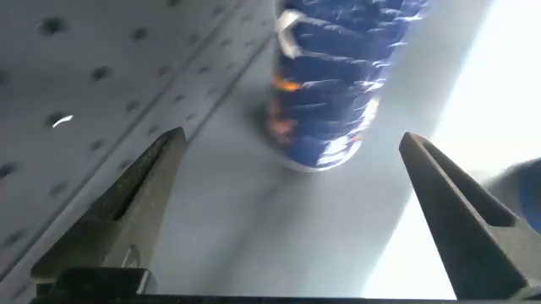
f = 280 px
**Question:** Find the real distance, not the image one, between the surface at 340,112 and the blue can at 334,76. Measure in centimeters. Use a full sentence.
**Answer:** The blue can at 334,76 lies at a distance from the surface at 340,112 of about 2.5 cm.

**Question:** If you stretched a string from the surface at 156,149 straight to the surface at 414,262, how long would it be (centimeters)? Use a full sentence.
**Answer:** Taking depth into account, the surface at 156,149 and the surface at 414,262 are 16.2 cm apart.

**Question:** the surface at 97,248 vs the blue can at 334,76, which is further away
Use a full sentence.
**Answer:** Ranking the surface at 97,248 and the blue can at 334,76 by depth, the farther comes out as the blue can at 334,76.

